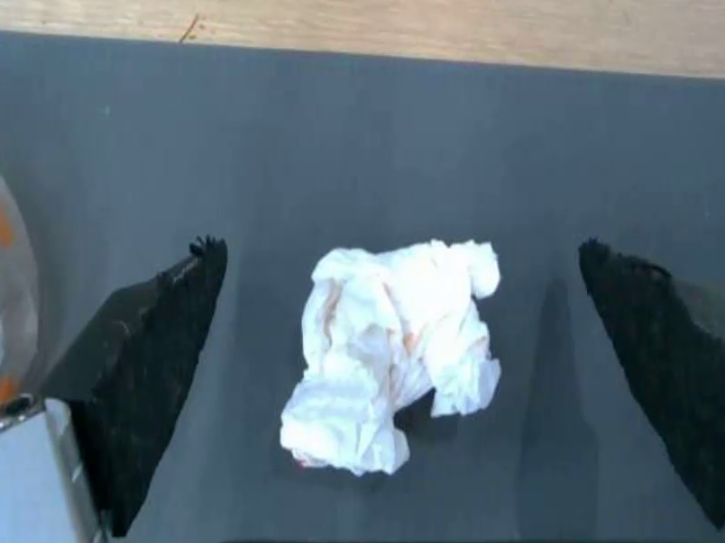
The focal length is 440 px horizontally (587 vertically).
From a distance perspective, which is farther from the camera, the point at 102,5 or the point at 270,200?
the point at 102,5

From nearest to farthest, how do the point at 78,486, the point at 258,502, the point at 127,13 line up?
1. the point at 78,486
2. the point at 258,502
3. the point at 127,13

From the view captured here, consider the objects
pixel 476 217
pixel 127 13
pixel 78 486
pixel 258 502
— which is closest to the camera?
pixel 78 486

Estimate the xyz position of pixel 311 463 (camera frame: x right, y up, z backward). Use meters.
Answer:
(-0.012, -0.035, -0.106)

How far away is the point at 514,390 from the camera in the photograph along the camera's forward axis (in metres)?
0.118

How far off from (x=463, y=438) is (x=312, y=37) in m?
0.114

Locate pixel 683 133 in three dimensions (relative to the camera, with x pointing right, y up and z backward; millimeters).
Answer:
(109, 35, -144)

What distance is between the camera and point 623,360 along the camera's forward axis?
10.3 cm

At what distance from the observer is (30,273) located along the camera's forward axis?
11.8 cm

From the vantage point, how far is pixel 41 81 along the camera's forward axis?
14.8 centimetres

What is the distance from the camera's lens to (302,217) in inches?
5.20

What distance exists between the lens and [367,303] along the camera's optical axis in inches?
3.99

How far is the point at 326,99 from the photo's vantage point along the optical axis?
14.5 cm

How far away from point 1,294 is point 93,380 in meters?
0.055

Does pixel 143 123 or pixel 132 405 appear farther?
pixel 143 123

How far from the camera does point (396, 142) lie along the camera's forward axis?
141 mm

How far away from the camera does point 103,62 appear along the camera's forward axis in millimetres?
150

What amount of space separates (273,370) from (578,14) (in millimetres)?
148

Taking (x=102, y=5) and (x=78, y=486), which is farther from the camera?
(x=102, y=5)

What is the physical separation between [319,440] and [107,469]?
1.71 inches

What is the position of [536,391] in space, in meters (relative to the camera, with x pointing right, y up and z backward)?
(0.047, -0.024, -0.118)

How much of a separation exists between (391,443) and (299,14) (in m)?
0.120

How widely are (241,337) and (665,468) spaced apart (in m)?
0.116
